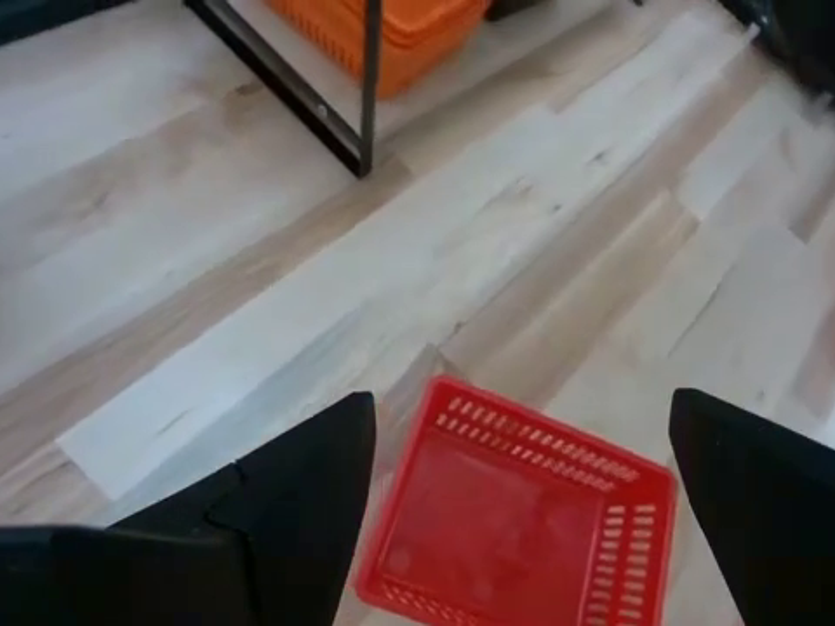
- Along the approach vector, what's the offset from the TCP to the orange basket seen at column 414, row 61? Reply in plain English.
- To be level with the orange basket seen at column 414, row 61, the gripper must still advance 281mm.
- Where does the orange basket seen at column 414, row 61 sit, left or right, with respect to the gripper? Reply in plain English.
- Aligning the TCP with the orange basket seen at column 414, row 61 requires a shift to the left.
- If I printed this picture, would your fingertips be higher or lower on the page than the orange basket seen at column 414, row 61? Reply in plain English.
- In the picture, the fingertips appear lower than the orange basket seen at column 414, row 61.
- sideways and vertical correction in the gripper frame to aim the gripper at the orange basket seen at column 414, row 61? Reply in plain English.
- Aligning the claw with the orange basket seen at column 414, row 61 in the tool frame takes 46mm to the left and 86mm up.
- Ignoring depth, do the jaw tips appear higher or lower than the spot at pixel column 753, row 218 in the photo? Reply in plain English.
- The jaw tips are lower in the photo.
